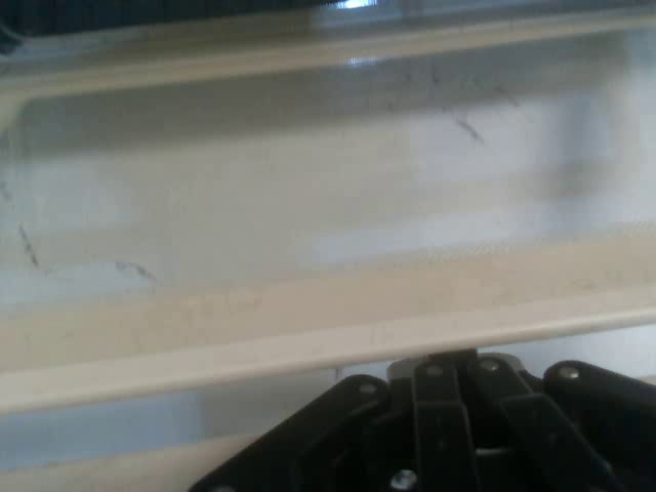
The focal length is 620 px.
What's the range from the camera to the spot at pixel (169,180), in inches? 14.4 in
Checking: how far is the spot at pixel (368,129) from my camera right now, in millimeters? 370 mm
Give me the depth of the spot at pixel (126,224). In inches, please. 14.2 in
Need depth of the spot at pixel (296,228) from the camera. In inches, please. 14.2 in
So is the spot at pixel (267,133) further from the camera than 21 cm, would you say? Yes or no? yes
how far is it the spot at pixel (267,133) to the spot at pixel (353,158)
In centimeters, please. 5.3 cm
